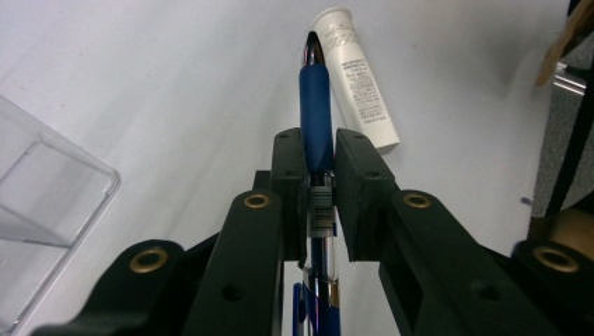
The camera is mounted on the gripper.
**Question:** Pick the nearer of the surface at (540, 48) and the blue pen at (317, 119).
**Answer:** Pretty sure it's the blue pen at (317, 119).

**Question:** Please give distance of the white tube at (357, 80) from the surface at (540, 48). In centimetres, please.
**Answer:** That's roughly 13.8 centimetres.

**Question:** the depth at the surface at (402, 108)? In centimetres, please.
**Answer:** Roughly 18.2 centimetres from the viewpoint.

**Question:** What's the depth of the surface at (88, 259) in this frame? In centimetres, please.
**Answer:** That's 14.9 centimetres.

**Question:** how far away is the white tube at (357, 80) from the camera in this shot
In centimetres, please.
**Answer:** It's about 16.2 centimetres away.

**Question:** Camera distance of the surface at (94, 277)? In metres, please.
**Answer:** 0.146 metres from the camera.

